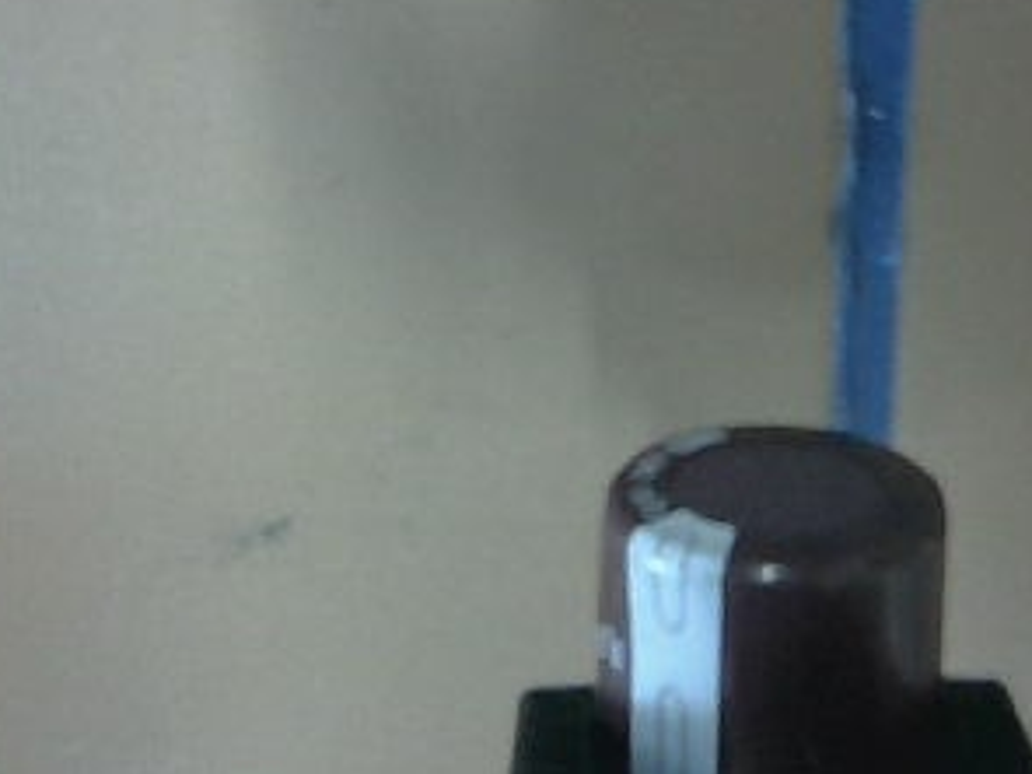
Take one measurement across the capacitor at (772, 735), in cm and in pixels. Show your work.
True size ~ 3.0 cm
Edges: (595, 731), (934, 739)
Size in the image = sqrt((934 - 595)**2 + (739 - 731)**2) = 339 px
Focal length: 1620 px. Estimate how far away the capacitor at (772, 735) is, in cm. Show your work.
Distance from the camera = focal length * true size / size in the image = 1620 * 3.0 / 339 = 14.3 cm
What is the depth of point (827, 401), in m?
0.215
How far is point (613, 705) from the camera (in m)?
0.146
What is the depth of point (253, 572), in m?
0.226
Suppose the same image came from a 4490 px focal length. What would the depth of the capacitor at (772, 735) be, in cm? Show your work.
Distance from the camera = focal length * true size / size in the image = 4490 * 3.0 / 339 = 39.7 cm
